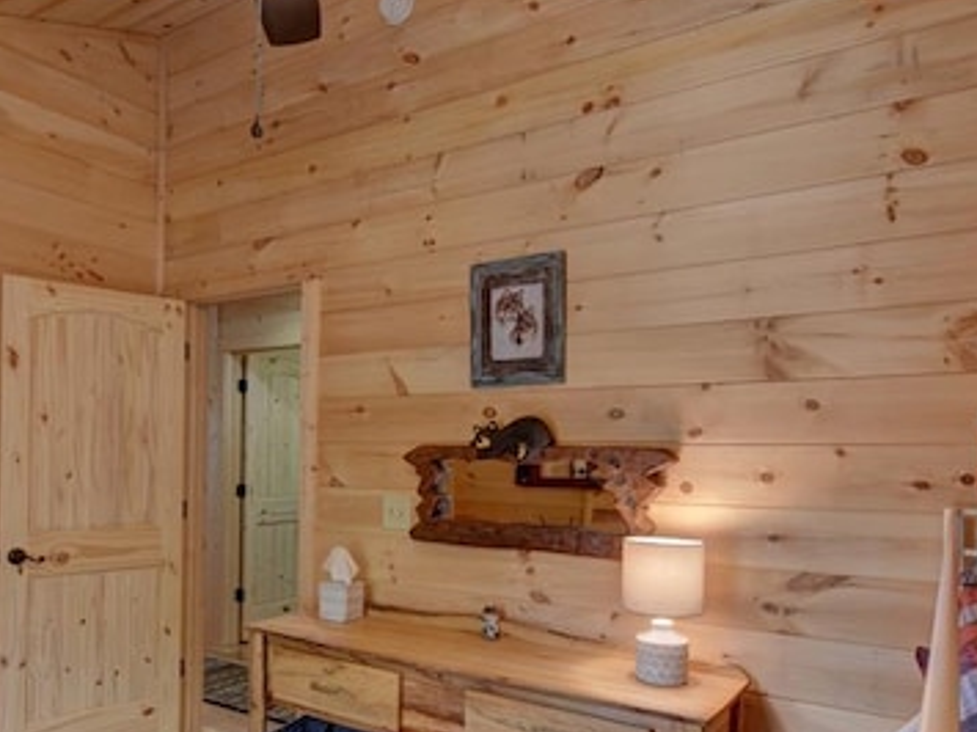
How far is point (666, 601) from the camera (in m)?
2.266
